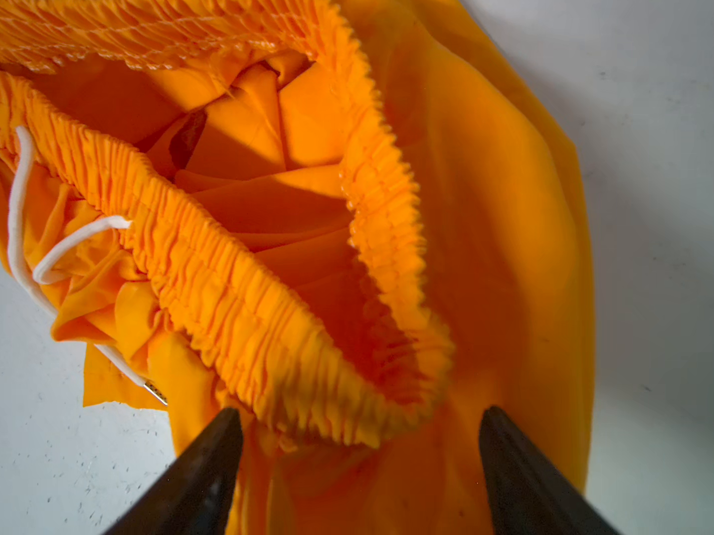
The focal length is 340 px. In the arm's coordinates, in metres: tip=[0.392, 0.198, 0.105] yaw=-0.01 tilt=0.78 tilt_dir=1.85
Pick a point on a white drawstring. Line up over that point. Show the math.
White drawstring: at (42, 277)
Going straight down, the gripper lands at: (357, 422)
Offset right in the image ≈ -0.141 m
Offset up in the image ≈ 0.046 m
Image right, in the arm's axes = (cos(yaw), sin(yaw)) = (cos(-0.01), sin(-0.01)) = (1.000, -0.010)
Image up, in the arm's axes = (-sin(yaw), cos(yaw)) = (0.010, 1.000)
Move = offset right * image right + offset up * image up = -0.141 * (1.000, -0.010) + 0.046 * (0.010, 1.000) = (-0.141, 0.047) m
New position = tip + move = (0.392, 0.198) + (-0.141, 0.047) = (0.251, 0.245) m
Length of the move = sqrt((-0.141)^2 + 0.047^2) = 0.149 m
Lined up before the move (within 0.02 m)? 0.149 >= 0.02, so no
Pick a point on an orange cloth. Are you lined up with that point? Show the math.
Orange cloth: at (248, 109)
Going straight down, the gripper lands at: (357, 422)
Offset right in the image ≈ -0.073 m
Offset up in the image ≈ 0.134 m
Image right, in the arm's axes = (cos(yaw), sin(yaw)) = (cos(-0.01), sin(-0.01)) = (1.000, -0.010)
Image up, in the arm's axes = (-sin(yaw), cos(yaw)) = (0.010, 1.000)
Move = offset right * image right + offset up * image up = -0.073 * (1.000, -0.010) + 0.134 * (0.010, 1.000) = (-0.072, 0.135) m
New position = tip + move = (0.392, 0.198) + (-0.072, 0.135) = (0.320, 0.333) m
Length of the move = sqrt((-0.072)^2 + 0.135^2) = 0.153 m
Lined up (within 0.02 m)? 0.153 >= 0.02, so no
